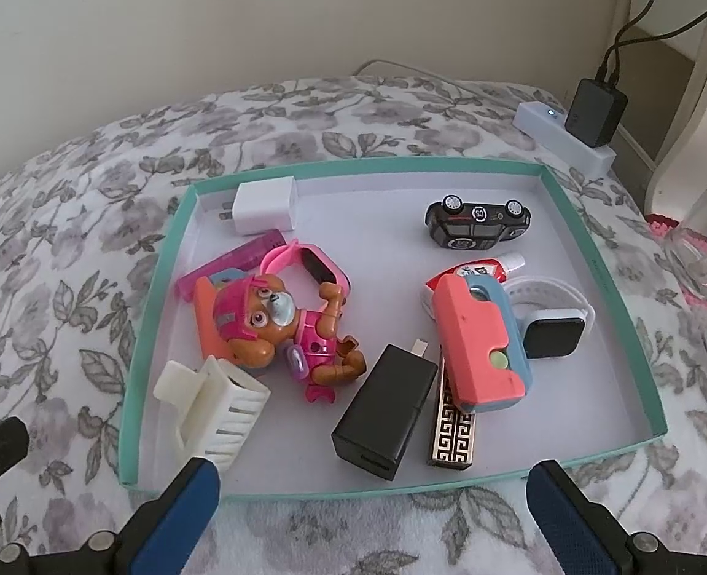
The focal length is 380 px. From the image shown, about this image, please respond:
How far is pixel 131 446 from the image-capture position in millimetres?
157

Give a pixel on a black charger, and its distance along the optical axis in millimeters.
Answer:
(384,412), 147 millimeters

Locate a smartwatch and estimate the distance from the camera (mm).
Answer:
(550, 327), 178 mm

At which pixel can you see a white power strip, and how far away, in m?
(562, 136), 0.321 m

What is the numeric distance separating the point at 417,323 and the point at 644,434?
0.499 feet

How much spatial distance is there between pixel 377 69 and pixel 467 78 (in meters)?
0.130

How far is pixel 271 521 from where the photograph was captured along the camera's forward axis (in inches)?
6.06

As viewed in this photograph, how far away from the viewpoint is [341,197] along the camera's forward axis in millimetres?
289

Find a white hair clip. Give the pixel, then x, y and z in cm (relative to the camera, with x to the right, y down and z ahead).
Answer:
(216, 410), at (-6.0, 5.1, 15.0)

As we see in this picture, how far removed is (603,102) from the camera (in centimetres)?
26.4

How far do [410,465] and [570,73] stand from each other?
59.4 cm

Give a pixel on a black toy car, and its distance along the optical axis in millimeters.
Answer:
(477, 222), 231 millimeters

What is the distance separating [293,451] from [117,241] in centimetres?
25.0

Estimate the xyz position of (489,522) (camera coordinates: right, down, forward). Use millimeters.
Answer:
(66, 111, 147)

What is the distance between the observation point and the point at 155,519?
0.065m

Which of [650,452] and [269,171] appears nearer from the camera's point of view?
[650,452]

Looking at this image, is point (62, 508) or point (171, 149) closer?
point (62, 508)

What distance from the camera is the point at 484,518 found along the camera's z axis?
0.488 feet

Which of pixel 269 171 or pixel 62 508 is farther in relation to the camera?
pixel 269 171

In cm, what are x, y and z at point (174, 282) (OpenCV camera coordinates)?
(-12.1, -0.7, 23.7)

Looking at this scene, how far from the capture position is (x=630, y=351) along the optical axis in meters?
0.179

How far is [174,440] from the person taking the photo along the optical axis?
0.164 meters

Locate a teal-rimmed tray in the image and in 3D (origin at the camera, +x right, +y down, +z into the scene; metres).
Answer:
[150,348], at (-0.119, 0.032, 0.196)
